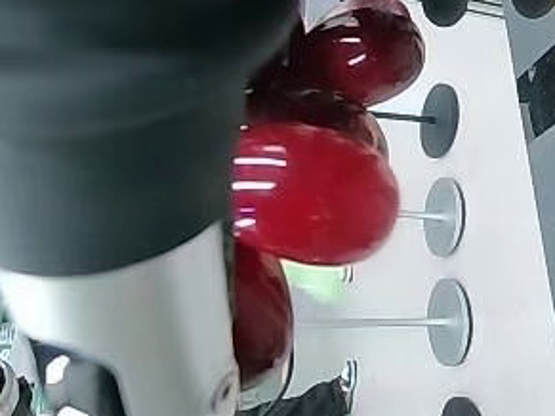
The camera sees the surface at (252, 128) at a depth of 5.3 in.
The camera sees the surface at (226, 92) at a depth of 2.6 in.
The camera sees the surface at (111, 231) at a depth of 2.8 in.
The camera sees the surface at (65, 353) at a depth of 3.2 in.
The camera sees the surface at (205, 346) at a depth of 3.4 in.
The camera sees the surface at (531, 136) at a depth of 31.8 in.
